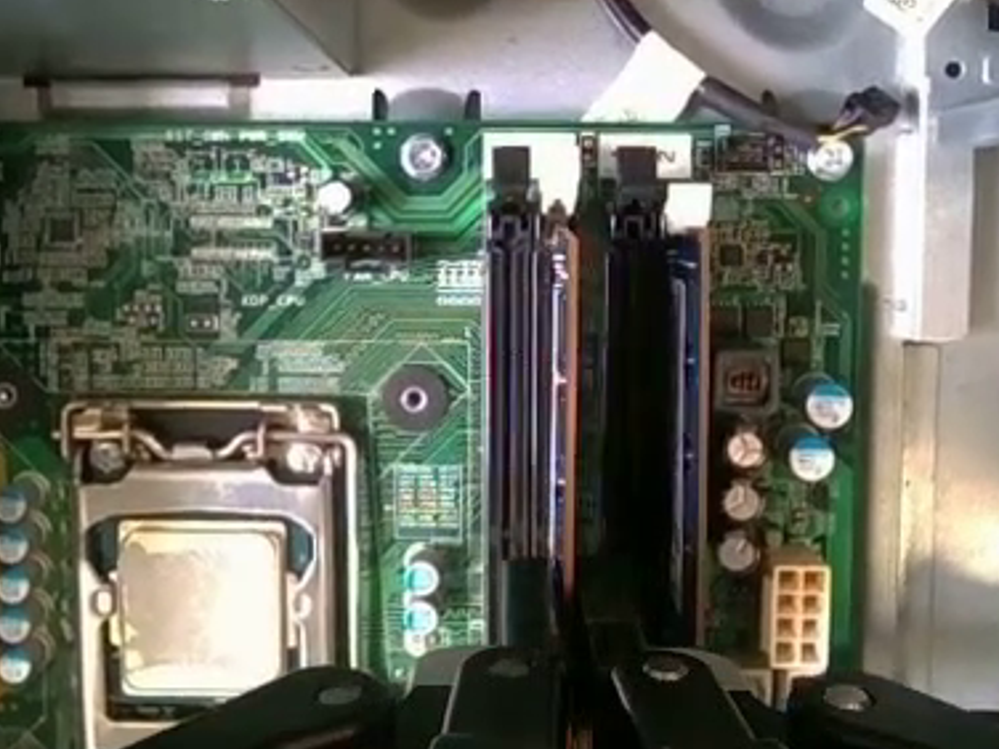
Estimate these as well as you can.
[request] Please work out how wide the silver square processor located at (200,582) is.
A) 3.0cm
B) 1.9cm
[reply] A
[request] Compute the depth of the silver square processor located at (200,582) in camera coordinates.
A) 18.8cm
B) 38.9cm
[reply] A
